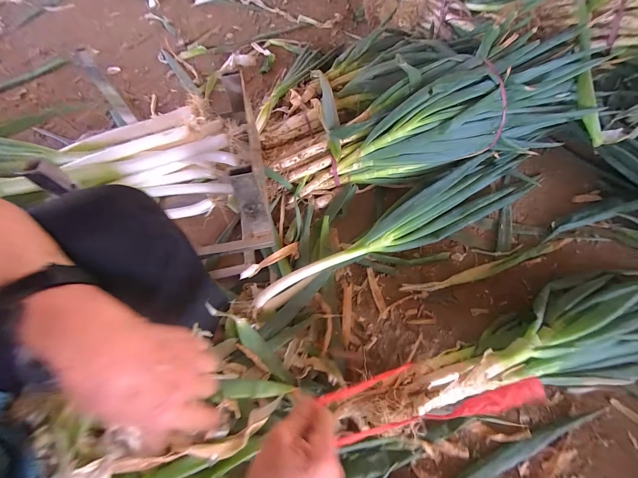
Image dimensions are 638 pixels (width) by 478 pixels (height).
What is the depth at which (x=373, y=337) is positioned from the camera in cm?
64.4

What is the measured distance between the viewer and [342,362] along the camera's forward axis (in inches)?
23.15

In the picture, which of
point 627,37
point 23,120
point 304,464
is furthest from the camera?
point 23,120

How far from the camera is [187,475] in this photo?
0.382 m

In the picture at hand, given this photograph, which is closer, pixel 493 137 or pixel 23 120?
pixel 493 137

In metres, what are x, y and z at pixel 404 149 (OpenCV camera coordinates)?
(0.219, -0.231, 0.706)

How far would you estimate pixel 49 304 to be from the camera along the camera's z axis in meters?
0.199

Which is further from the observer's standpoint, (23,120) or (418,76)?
(23,120)

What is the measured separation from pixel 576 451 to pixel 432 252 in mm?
482

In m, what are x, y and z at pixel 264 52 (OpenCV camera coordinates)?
(-0.231, -0.787, 1.158)

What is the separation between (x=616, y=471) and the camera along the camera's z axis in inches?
21.17

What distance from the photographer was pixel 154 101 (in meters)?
1.064

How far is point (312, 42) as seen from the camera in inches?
45.53

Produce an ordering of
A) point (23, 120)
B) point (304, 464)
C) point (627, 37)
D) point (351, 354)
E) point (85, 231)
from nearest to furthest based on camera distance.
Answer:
1. point (304, 464)
2. point (85, 231)
3. point (351, 354)
4. point (627, 37)
5. point (23, 120)

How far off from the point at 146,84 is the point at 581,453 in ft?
5.639

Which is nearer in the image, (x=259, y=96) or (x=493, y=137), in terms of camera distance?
(x=493, y=137)

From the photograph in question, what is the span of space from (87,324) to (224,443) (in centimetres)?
32.3

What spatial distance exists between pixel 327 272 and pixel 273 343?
0.662 feet

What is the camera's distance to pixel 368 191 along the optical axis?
2.732 ft

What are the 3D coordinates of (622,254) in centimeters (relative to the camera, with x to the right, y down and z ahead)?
(79.0, 4.0, 71.3)

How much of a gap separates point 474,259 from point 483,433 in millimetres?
387

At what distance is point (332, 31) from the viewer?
1.225m

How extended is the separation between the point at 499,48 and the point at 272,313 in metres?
0.871
